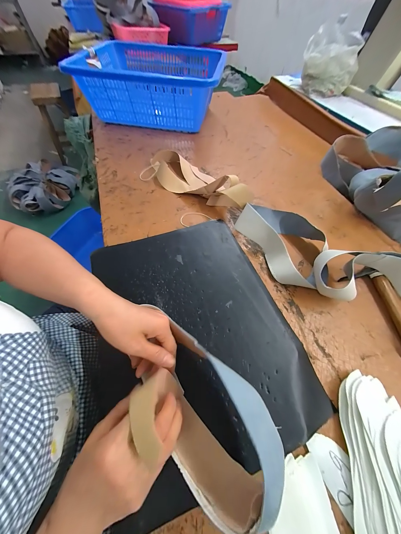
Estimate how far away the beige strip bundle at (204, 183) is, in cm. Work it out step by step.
Edge pixels: (151, 160), (251, 200)
Actual size ≈ 31.3 cm
Apparent size = sqrt((251 - 151)^2 + (200 - 160)^2) = 108 px
Focal length ≈ 180 px
Distance = focal length * actual size / apparent size = 180 * 31.3 / 108 = 52.2 cm
